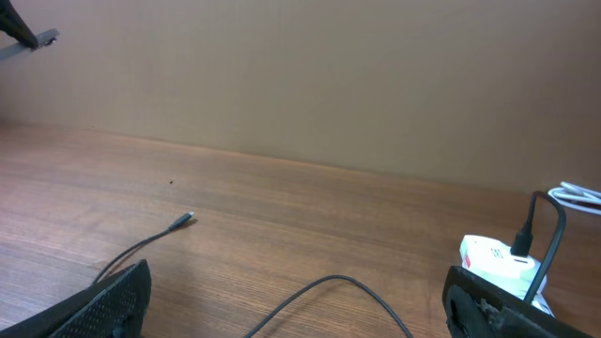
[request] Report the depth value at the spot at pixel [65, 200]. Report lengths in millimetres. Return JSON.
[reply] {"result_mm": 472}
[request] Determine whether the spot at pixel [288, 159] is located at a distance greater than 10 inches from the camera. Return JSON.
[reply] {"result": true}
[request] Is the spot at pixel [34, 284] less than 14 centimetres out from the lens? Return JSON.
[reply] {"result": false}
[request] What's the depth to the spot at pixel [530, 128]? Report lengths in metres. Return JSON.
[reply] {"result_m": 0.514}
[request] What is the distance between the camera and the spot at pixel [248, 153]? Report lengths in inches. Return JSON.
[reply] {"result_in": 26.8}
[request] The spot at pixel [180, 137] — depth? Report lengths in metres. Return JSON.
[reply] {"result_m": 0.713}
